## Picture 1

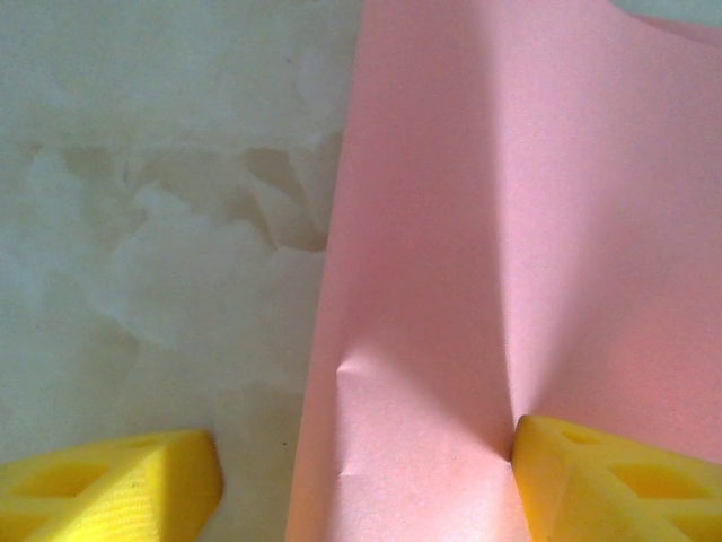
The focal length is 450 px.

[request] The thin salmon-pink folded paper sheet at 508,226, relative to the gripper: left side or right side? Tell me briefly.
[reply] Confirmed: right.
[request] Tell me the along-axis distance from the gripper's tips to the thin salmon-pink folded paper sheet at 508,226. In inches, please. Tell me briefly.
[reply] 0.6 in along the approach axis.
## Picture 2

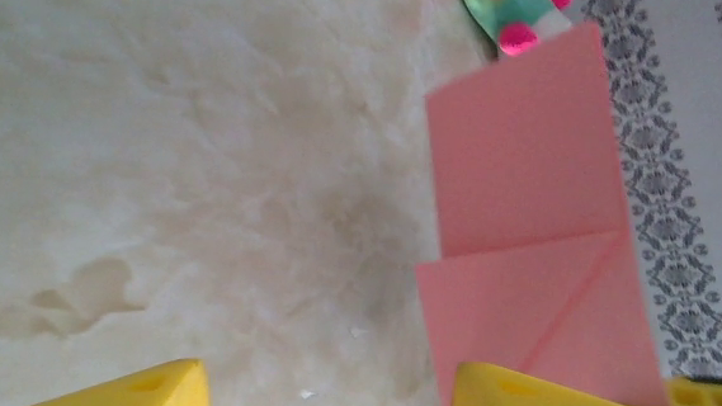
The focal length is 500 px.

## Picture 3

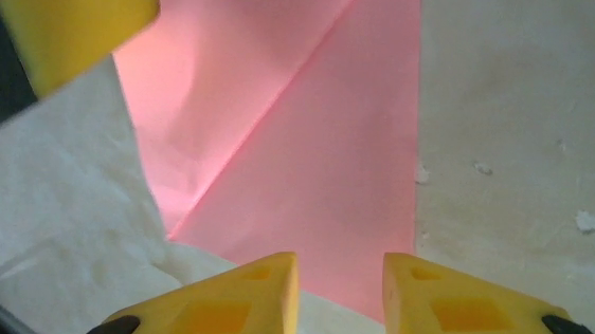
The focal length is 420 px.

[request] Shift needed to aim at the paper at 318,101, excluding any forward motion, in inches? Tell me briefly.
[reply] Shift 0.2 in to the left and 1.0 in up.
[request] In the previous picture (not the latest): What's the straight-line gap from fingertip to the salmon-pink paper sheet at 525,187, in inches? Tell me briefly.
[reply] 7.2 in from the fingertips.
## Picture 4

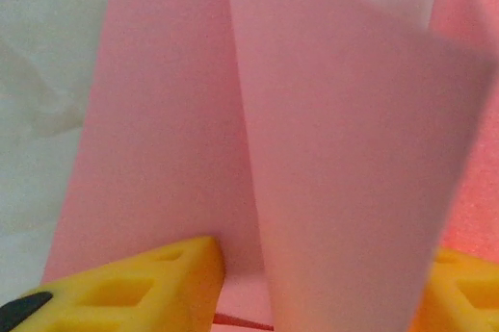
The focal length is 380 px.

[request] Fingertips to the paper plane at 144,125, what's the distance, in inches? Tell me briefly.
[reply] Approximately 1.9 in.
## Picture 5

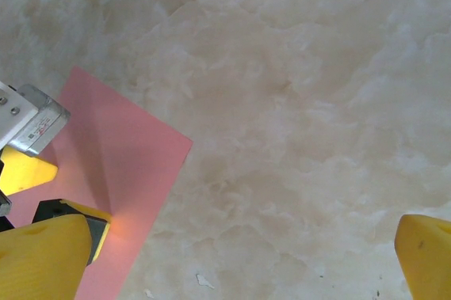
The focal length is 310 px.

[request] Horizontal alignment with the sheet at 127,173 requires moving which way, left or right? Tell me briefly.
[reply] Left!
